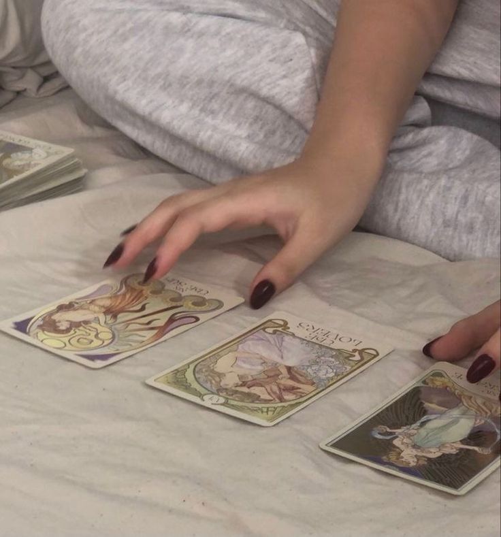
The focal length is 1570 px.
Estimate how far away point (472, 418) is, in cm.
72.5
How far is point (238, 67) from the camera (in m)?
0.97
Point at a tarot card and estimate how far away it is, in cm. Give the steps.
Location: (271, 369)
Edge pixels: (148, 384), (389, 347)
Size in the image = √((389 - 148)² + (384 - 347)²) = 244 px
Actual size ≈ 12.3 cm
Distance = focal length × actual size / size in the image = 1570 × 12.3 / 244 = 79.1 cm
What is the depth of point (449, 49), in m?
0.92
